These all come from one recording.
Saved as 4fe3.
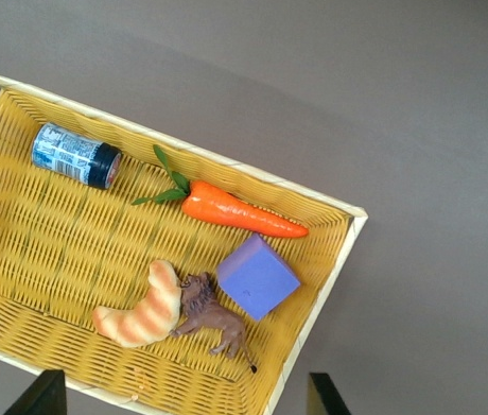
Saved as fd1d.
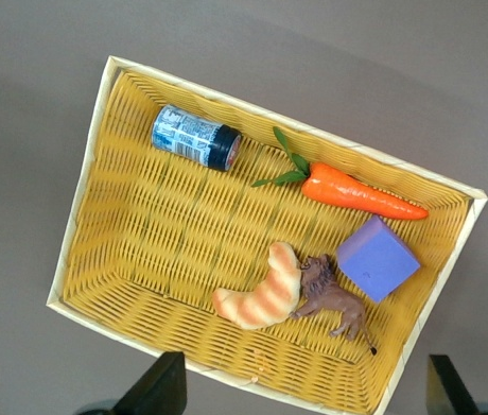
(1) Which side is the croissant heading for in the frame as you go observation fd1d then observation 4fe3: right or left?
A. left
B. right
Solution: A
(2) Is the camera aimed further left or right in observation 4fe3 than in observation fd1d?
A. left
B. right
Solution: B
